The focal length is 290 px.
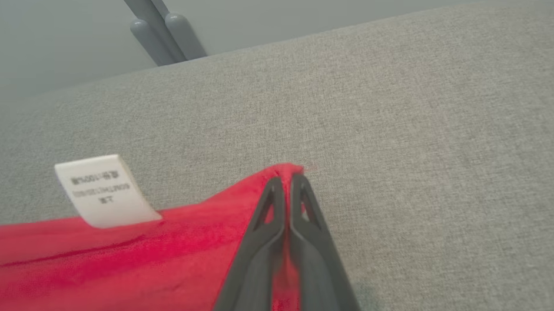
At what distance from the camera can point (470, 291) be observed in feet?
0.436

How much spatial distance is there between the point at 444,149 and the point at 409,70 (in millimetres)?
67

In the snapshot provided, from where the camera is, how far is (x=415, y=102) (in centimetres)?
19.0

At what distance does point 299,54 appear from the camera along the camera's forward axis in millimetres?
239

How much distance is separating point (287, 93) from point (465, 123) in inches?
4.67

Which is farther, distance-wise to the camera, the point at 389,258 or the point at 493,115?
the point at 493,115

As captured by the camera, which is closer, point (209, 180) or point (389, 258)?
point (389, 258)

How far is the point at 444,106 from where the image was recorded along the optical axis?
0.184 m

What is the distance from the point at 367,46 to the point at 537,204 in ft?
0.502

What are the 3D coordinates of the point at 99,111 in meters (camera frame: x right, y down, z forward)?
(-0.153, -0.037, 0.251)

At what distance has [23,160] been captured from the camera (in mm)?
237

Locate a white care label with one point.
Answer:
[102, 189]

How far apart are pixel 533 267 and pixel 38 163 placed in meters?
0.331

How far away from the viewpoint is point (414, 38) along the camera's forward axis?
22.3 cm

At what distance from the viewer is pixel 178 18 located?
51.8cm

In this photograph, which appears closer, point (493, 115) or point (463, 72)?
point (493, 115)

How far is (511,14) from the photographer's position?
21.7cm

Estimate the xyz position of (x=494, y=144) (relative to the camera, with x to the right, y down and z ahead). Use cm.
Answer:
(12.7, -0.6, 16.6)
